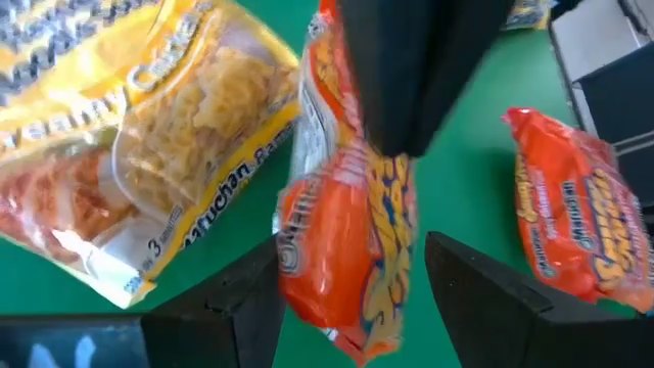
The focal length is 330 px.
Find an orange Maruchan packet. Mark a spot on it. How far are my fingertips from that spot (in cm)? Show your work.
Where the fingertips would meet: at (360, 245), depth ≈ 11.0 cm
Orange Maruchan packet: at (577, 208), depth ≈ 21.6 cm
Ahead = object depth − fingertip depth = 21.6 − 11.0 = 10.6 cm
Right of the fingertips ≈ 15.3 cm
Down from the fingertips ≈ -0.5 cm
Straight-line distance = √(ahead² + right² + down²) = √(10.6² + 15.3² + (-0.5)²) = 18.6 cm
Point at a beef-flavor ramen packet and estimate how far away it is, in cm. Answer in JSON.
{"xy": [345, 210], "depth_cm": 8.2}
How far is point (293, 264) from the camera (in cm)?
8.0
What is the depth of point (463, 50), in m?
0.061
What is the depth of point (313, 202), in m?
0.084
